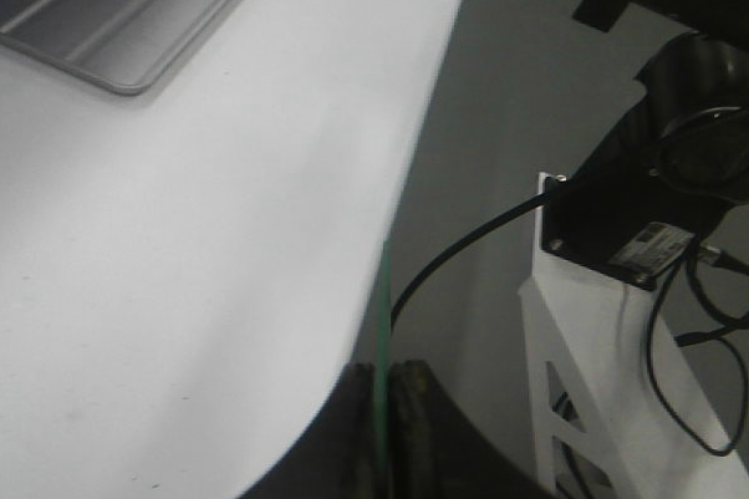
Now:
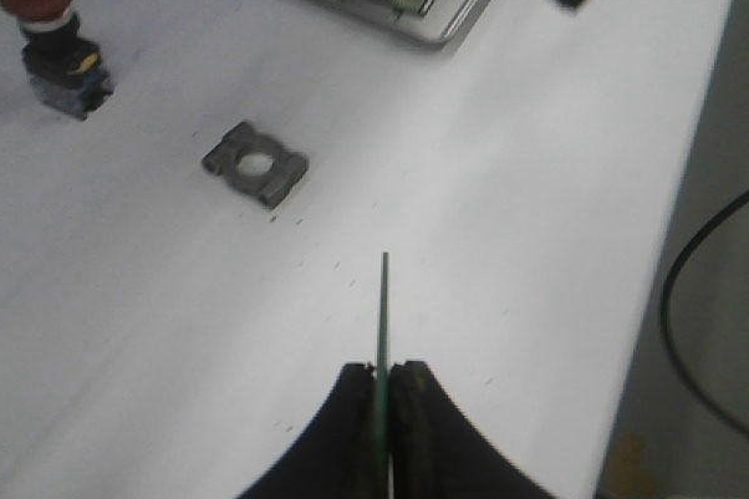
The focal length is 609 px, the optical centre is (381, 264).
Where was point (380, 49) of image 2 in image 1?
[60, 91]
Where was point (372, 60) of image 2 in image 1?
[48, 104]
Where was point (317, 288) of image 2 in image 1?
out of view
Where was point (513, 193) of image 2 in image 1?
[212, 264]
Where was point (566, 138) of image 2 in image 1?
[276, 201]
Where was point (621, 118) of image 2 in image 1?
[334, 180]
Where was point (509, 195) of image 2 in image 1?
[208, 267]
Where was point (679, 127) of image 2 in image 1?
[390, 190]
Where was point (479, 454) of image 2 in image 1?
on the gripper
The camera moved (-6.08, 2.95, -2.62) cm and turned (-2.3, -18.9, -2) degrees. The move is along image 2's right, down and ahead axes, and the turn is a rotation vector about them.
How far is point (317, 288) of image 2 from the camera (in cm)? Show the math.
Same point in image 1: out of view, so can't triangulate
Depth ≈ 33.3 cm
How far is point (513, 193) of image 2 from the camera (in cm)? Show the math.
Same point in image 1: (212, 264)
Lens distortion: small
Without the rotation = (212, 264) rotated by (2.3, 18.9, 2) degrees = (418, 238)
Parallax in x = 418 − 513 = -95 px
Pixels from centre = 418 − 381 = 37 px
Depth = (focal length × move right − pixels from centre × move ahead) ÷ parallax = (609 × (-6.08) − 37 × (-2.62)) ÷ (-95) = (-3702.72 − (-96.94)) ÷ (-95) = -3605.78 ÷ (-95) = 38.0 cm
